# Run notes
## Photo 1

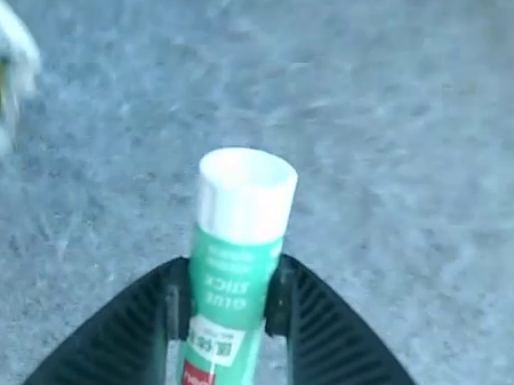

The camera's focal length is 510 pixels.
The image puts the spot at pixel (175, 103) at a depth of 8 inches.
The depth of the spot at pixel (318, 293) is 5 inches.
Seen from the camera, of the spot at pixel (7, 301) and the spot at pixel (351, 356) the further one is the spot at pixel (7, 301).
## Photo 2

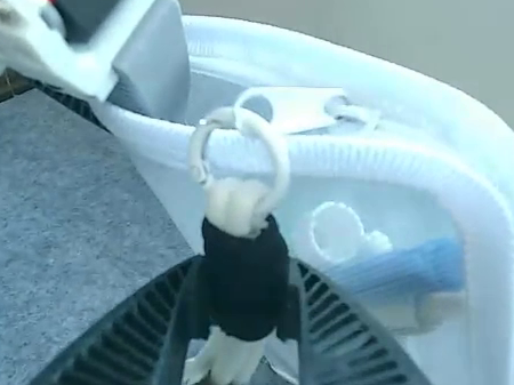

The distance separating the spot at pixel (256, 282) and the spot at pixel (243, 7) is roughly 21 inches.
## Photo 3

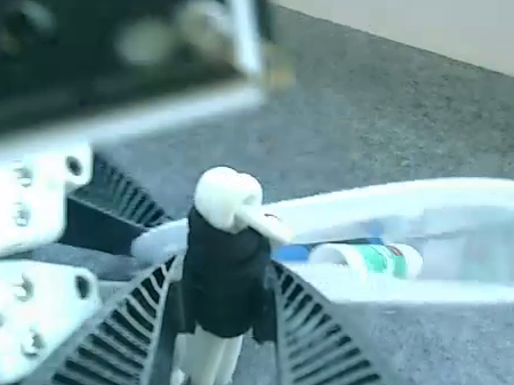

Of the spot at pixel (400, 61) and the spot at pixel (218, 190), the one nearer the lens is the spot at pixel (218, 190).
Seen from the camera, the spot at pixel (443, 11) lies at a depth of 20 inches.
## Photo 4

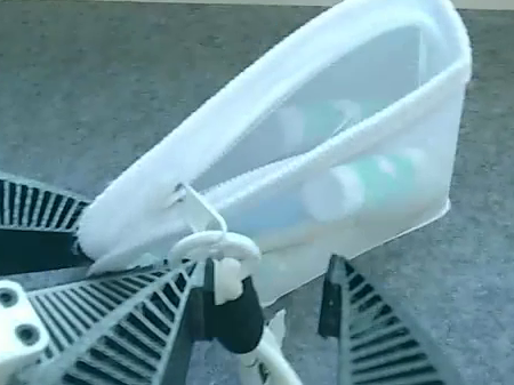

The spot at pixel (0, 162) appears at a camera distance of 17 inches.
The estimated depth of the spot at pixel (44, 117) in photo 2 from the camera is 23 inches.
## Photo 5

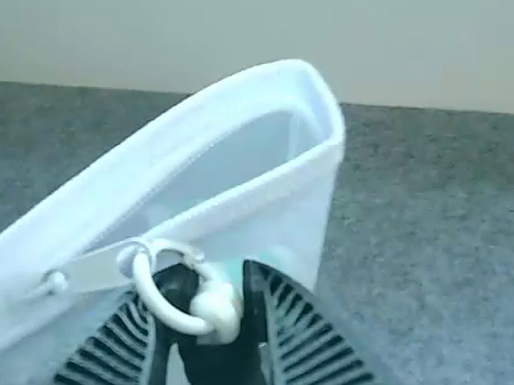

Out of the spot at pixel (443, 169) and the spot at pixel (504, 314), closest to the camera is the spot at pixel (504, 314).
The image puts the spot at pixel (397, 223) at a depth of 16 inches.
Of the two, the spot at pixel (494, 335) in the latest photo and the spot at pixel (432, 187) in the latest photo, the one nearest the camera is the spot at pixel (494, 335) in the latest photo.
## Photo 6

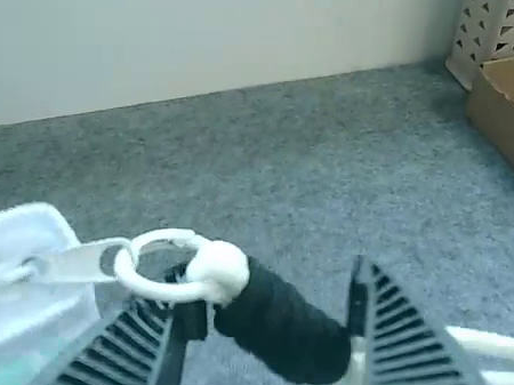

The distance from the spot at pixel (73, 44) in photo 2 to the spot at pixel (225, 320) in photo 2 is 3 inches.
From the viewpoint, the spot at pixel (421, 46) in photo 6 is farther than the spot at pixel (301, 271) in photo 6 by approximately 8 inches.
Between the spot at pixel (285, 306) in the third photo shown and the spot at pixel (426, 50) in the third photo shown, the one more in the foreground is the spot at pixel (285, 306) in the third photo shown.
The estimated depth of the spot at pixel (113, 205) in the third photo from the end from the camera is 6 inches.
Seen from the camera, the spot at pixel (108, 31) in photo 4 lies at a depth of 21 inches.
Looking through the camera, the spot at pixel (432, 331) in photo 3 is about 13 inches away.
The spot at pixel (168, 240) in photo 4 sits 6 inches from the camera.
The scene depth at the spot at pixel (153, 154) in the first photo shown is 8 inches.
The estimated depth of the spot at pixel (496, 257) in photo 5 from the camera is 15 inches.
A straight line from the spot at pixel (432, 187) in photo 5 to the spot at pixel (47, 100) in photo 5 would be 15 inches long.
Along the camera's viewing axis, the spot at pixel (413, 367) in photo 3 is 12 inches out.
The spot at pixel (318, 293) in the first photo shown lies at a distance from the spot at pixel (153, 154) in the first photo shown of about 4 inches.
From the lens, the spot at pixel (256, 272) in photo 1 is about 5 inches away.
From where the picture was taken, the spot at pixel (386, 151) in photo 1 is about 8 inches away.
